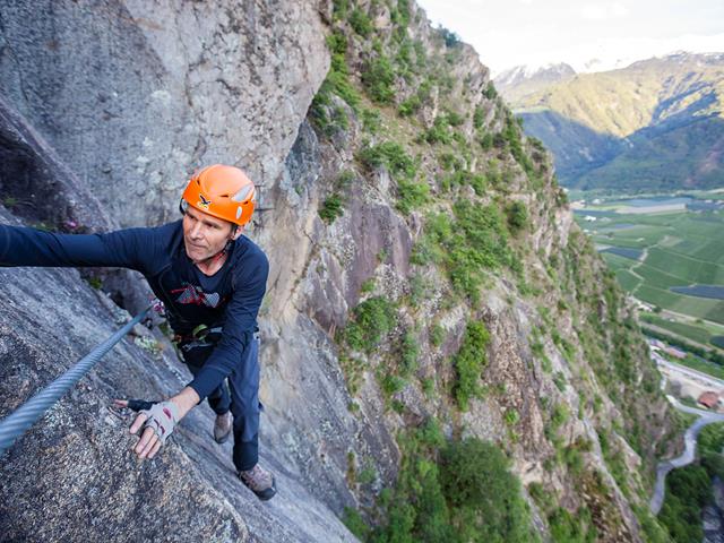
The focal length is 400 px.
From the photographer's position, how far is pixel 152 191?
704cm

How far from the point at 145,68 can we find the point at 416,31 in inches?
1094

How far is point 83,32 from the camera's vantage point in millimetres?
5746

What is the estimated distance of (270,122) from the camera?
8.84m

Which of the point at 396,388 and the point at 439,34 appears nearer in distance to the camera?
the point at 396,388

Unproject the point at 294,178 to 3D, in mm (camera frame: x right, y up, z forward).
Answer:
(-1868, 2590, 11039)

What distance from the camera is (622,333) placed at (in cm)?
4175

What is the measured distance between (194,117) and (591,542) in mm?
22073

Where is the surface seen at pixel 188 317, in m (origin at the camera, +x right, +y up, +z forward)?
(-1.58, -0.42, 3.63)

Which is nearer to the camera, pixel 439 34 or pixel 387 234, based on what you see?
pixel 387 234

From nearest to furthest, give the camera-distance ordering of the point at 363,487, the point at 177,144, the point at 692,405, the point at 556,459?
1. the point at 177,144
2. the point at 363,487
3. the point at 556,459
4. the point at 692,405

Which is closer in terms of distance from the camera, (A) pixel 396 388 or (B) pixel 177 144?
(B) pixel 177 144

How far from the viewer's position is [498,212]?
24094mm

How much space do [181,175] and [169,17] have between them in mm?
2560

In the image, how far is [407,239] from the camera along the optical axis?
15.5m

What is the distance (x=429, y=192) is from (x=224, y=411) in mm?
16526

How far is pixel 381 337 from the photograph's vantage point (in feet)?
44.8

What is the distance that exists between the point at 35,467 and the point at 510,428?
678 inches

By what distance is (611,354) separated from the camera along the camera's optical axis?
127 ft

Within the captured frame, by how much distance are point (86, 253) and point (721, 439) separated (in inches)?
3218

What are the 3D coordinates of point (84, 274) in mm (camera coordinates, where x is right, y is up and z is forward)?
(-3707, -38, 5309)

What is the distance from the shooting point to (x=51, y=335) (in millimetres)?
2939

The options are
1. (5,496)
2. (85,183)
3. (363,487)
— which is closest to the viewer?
(5,496)
